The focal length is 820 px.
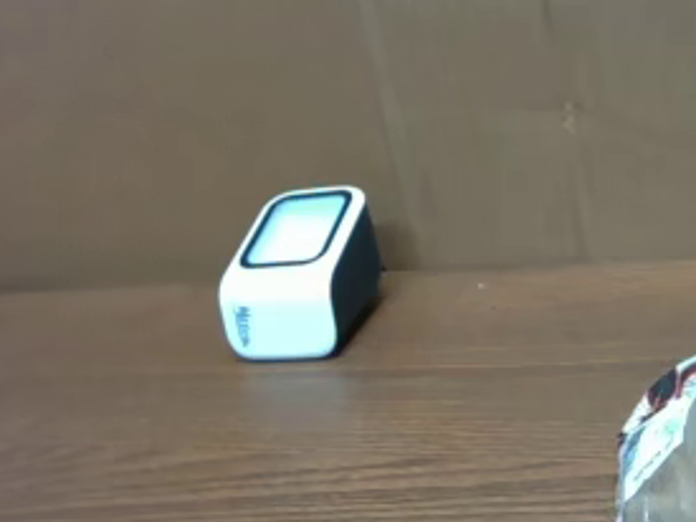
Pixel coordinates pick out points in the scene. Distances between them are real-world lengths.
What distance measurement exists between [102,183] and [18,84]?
112mm

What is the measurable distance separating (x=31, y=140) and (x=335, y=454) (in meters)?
0.53

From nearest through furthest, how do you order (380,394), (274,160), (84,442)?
(380,394) → (84,442) → (274,160)

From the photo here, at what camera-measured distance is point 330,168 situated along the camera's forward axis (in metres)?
0.71

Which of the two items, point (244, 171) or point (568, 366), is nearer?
point (568, 366)

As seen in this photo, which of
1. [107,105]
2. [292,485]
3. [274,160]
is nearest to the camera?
[292,485]

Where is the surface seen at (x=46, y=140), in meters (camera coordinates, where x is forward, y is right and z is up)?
(0.848, -0.275, 0.112)

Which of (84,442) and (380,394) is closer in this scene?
(380,394)

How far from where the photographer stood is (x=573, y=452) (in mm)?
407

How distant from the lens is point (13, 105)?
2.782 feet

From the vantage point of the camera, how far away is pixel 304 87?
0.69 meters

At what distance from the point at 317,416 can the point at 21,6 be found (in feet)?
1.61

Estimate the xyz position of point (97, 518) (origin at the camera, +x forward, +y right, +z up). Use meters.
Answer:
(0.479, -0.134, -0.142)

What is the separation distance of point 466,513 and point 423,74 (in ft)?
1.17

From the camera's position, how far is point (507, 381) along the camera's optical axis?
0.49 meters

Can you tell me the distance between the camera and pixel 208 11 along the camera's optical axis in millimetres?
699

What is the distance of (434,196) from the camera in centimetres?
66.9

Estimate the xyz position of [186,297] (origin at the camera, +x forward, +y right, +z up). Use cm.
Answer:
(77.8, -14.0, -3.4)

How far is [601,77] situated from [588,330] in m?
0.18

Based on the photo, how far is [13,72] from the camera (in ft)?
2.72

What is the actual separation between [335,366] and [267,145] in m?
0.24

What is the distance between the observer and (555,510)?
37.0 cm

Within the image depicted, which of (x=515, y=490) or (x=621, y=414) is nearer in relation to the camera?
(x=515, y=490)
